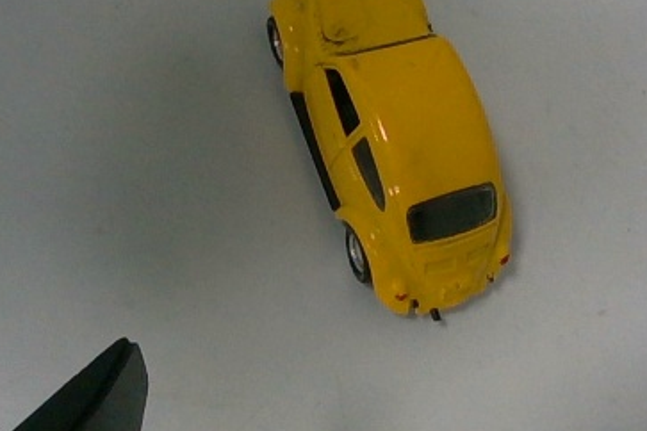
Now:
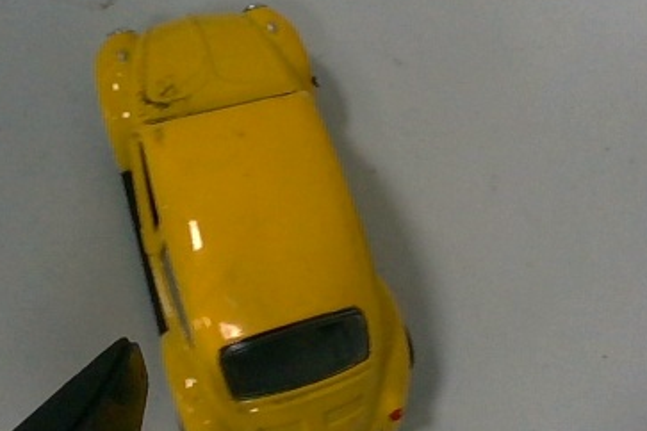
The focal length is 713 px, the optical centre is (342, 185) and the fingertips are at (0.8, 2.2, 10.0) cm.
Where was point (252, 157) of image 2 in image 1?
[420, 80]
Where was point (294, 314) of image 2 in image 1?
[454, 185]
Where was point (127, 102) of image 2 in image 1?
[307, 40]
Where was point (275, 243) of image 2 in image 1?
[438, 138]
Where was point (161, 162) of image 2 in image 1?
[357, 83]
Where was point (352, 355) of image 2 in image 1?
[485, 215]
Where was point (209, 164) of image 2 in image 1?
[391, 85]
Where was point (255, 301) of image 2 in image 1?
[430, 177]
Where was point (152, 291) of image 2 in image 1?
[324, 178]
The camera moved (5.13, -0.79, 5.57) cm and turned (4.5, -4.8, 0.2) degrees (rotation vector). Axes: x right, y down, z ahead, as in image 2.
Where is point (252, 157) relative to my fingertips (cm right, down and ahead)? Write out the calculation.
In image 1: (420, 80)
Lens distortion: small
With the camera's turn undone = (420, 80) rotated by (-4.5, 4.8, -0.2) degrees = (480, 135)
Disparity in x = 480 - 252 = 228 px
Pixels from centre = 480 - 342 = 138 px
Depth = (focal length × move right - pixels from centre × move ahead) / disparity = (713 × 5.13 - 138 × 5.57) / 228 = (3657.69 - 768.66) / 228 = 2889.03 / 228 = 12.7 cm
Right of the camera = (x - centre x) × depth / focal length = (252 - 342) × 12.7 / 713 = -1.6 cm
Down from the camera = (y - centre y) × depth / focal length = (157 - 185) × 12.7 / 713 = -0.5 cm
From the fingertips = (right, down, depth) - fingertips = (-1.6, -0.5, 12.7) - (0.8, 2.2, 10.0) = (-2.4, -2.7, 2.7) cm
If I closed now, would that point be between the fingertips? no
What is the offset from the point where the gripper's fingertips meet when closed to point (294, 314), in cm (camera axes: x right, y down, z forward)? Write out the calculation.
In image 1: (454, 185)
Lens distortion: small
With the camera's turn undone = (454, 185) rotated by (-4.5, 4.8, -0.2) degrees = (517, 241)
Disparity in x = 517 - 294 = 223 px
Pixels from centre = 517 - 342 = 175 px
Depth = (focal length × move right - pixels from centre × move ahead) / disparity = (713 × 5.13 - 175 × 5.57) / 223 = (3657.69 - 974.75) / 223 = 2682.94 / 223 = 12.0 cm
Right of the camera = (x - centre x) × depth / focal length = (294 - 342) × 12.0 / 713 = -0.8 cm
Down from the camera = (y - centre y) × depth / focal length = (314 - 185) × 12.0 / 713 = 2.2 cm
From the fingertips = (right, down, depth) - fingertips = (-0.8, 2.2, 12.0) - (0.8, 2.2, 10.0) = (-1.6, 0.0, 2.0) cm
If I closed now, would that point be between the fingertips? no
